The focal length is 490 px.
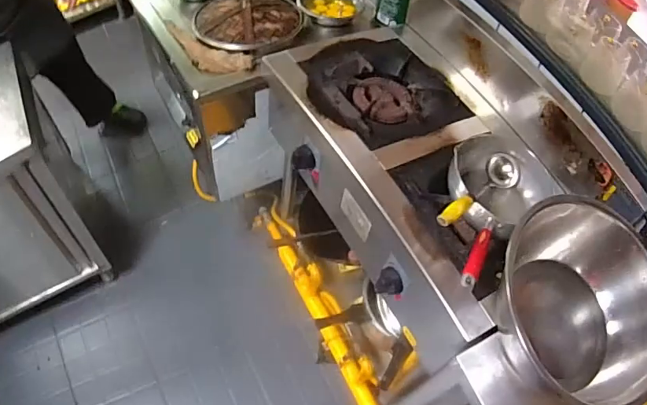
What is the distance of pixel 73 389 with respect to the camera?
1.294m

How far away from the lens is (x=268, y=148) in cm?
128.7

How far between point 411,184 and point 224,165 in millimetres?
580

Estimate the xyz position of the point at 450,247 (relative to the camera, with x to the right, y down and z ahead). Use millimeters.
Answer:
(225, 72, 829)

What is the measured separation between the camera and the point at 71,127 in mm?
1976

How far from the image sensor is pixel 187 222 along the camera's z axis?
1722mm

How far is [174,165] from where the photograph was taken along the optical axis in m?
1.807

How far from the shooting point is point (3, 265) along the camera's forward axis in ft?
5.664

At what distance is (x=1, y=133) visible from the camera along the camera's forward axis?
0.910 m

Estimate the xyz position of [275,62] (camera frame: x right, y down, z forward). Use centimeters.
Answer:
(-9.7, -31.2, 104.3)

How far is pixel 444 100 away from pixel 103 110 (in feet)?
4.586

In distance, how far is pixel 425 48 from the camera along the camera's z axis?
1125 mm

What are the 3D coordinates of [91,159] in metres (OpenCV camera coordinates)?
(-0.937, -0.206, 1.831)

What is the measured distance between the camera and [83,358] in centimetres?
136.0

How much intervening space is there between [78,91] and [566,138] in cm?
154.7
